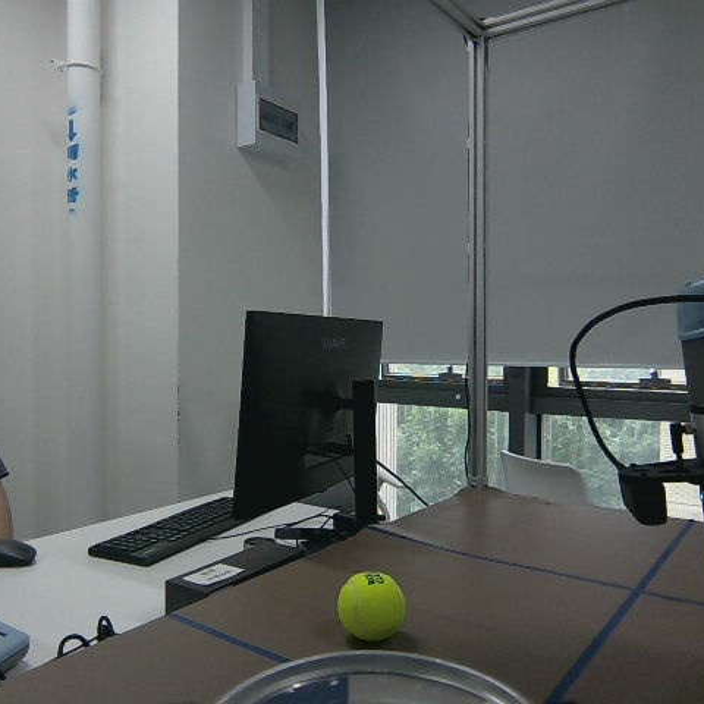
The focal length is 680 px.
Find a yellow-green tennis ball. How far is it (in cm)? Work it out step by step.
Location: (371, 602)
Edge pixels: (338, 606), (404, 606)
Span in pixels = 404 - 338 = 66 px
Real span: about 6.6 cm
Depth = focal length * real span / span in pixels = 680 * 6.6 / 66 = 68.0 cm
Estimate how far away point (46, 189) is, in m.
2.632
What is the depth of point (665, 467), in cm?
53.8
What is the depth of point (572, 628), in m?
0.717
